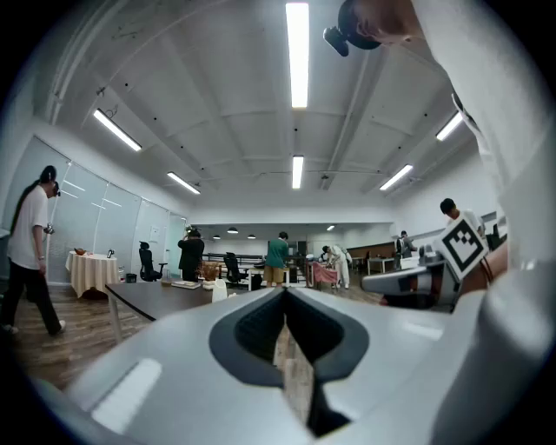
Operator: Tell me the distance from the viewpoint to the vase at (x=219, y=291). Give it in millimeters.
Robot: The estimated depth of the vase at (x=219, y=291) from the camera is 534 mm.
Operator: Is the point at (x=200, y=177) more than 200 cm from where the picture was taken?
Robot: Yes
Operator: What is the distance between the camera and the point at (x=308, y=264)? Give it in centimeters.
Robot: Measured from the camera, the point at (x=308, y=264) is 382.7 cm away.
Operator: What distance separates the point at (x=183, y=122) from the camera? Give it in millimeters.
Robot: The point at (x=183, y=122) has a depth from the camera of 2021 mm.
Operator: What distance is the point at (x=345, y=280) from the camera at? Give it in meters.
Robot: From the lens, the point at (x=345, y=280) is about 3.452 m away.
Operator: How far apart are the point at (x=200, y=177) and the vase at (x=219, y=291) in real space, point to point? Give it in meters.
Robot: The vase at (x=219, y=291) lies at a distance from the point at (x=200, y=177) of about 4.294 m.
